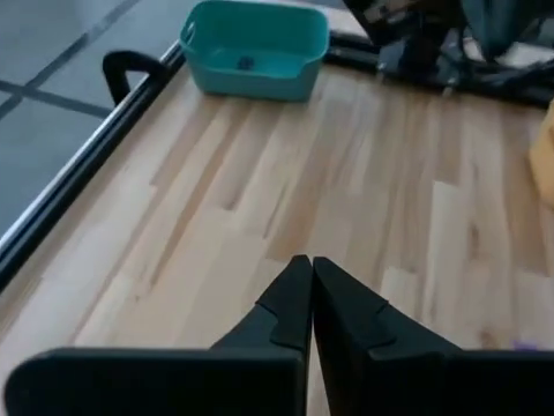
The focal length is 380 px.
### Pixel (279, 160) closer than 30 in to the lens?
yes

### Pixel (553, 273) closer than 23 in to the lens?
yes

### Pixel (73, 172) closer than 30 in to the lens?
yes

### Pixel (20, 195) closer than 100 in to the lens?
yes

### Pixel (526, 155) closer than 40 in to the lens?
yes

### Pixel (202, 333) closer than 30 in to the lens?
yes

